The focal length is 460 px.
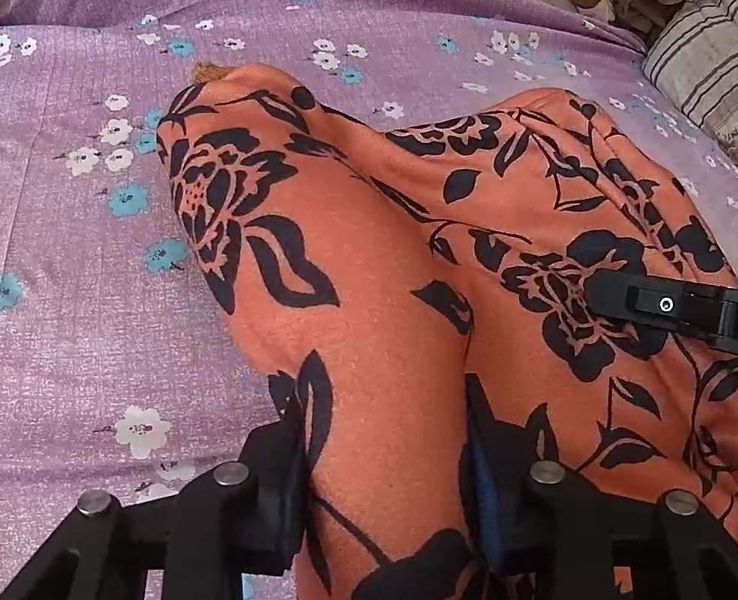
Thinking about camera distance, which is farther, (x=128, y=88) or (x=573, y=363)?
(x=128, y=88)

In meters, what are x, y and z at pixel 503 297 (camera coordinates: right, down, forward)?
(0.048, -0.001, 0.160)

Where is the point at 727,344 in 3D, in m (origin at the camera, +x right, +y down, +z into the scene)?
(0.101, 0.015, 0.101)

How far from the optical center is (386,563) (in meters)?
0.075

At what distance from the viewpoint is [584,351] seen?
0.491ft

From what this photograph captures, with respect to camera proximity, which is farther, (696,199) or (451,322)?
(696,199)

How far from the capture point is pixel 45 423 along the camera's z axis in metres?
0.143

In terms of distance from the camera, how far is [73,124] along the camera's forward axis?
246 mm

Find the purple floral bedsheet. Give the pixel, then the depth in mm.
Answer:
(10, 277), 174 mm

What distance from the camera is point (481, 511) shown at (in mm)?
79

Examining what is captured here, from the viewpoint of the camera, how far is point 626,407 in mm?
137

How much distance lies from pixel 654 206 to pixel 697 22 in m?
0.590

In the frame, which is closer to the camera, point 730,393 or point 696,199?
point 730,393

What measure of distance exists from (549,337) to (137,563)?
0.140 m

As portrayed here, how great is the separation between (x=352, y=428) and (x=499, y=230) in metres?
0.132

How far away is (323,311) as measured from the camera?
10.5 cm

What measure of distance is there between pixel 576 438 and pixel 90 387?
0.582 feet

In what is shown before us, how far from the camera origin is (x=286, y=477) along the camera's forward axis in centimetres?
8.2
